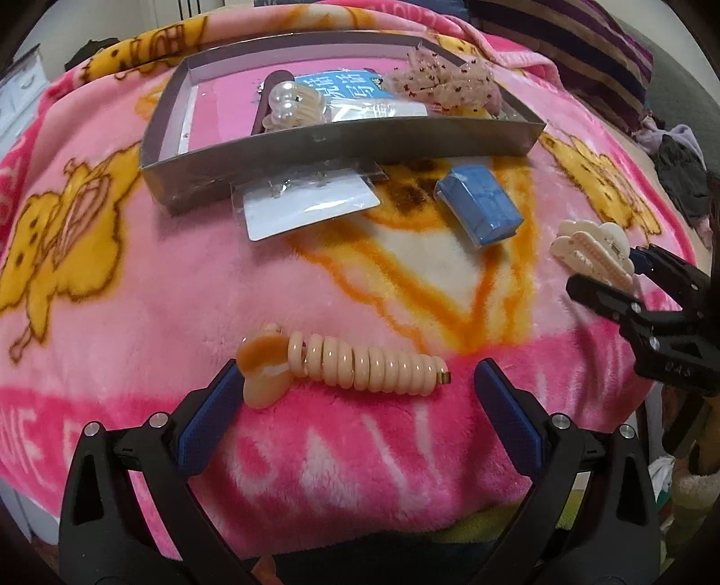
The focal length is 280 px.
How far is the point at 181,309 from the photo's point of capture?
0.357ft

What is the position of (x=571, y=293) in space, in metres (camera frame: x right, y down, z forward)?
(0.131, 0.004, 0.135)

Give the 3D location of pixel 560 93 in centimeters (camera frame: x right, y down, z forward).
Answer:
(42.4, -40.8, 35.7)

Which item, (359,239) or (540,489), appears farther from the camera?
(359,239)

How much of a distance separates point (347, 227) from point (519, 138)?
174 millimetres

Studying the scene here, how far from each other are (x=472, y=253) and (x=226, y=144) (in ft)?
0.453

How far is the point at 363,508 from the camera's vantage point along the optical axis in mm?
85

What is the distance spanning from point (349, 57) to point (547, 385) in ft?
1.254

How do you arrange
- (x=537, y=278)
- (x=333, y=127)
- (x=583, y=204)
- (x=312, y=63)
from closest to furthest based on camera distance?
(x=333, y=127) < (x=537, y=278) < (x=583, y=204) < (x=312, y=63)

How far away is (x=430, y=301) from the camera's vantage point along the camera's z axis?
12.8cm

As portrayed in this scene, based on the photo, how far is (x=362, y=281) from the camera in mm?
128

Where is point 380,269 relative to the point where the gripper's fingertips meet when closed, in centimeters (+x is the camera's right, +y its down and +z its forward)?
(1.0, -4.3, 0.1)

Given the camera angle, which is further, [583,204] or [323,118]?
[583,204]

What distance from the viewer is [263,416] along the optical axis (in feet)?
0.307

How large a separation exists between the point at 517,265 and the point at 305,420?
139 mm

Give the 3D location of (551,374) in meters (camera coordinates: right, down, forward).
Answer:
(0.106, 0.048, 0.121)

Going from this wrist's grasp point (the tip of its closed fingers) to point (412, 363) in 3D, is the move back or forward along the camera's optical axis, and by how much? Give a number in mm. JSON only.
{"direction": "back", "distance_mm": 28}

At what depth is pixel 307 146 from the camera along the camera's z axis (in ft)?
0.420

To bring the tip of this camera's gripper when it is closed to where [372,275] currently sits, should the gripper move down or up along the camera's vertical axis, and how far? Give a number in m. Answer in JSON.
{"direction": "up", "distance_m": 0.040}

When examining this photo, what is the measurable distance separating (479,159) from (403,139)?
0.252 feet

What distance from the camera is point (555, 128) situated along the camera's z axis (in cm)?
25.2

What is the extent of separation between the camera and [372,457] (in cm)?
9.5

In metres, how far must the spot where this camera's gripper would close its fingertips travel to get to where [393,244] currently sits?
0.059

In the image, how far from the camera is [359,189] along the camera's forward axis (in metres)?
0.136

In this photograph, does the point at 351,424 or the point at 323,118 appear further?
the point at 323,118

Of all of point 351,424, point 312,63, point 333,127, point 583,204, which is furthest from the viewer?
point 312,63

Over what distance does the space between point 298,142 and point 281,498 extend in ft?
0.531
